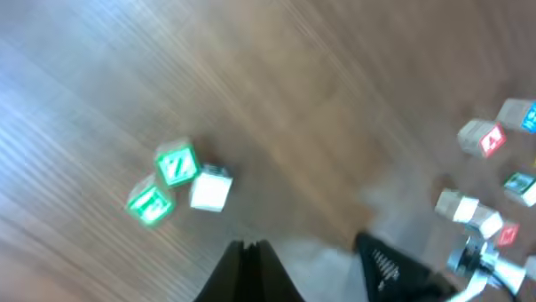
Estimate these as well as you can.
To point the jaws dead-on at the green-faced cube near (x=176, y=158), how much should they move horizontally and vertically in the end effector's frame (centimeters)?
Left by 6.4 cm, down by 3.9 cm.
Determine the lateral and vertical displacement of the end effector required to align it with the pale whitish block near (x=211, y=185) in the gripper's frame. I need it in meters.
Left by 0.036 m, down by 0.067 m.
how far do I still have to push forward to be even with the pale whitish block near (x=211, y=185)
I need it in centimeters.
14.9 cm.
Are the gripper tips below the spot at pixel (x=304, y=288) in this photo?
No.
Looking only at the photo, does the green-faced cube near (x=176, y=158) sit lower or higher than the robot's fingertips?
Higher.
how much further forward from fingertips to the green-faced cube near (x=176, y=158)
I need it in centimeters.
14.7 cm.
